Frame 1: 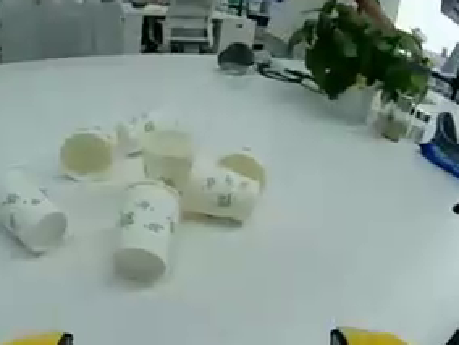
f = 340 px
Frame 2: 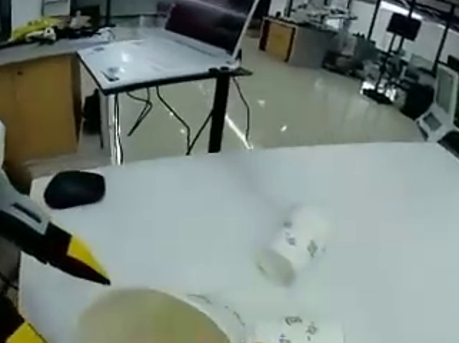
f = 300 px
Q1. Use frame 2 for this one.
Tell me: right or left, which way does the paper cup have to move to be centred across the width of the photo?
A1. Left

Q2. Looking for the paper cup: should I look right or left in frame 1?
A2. Left

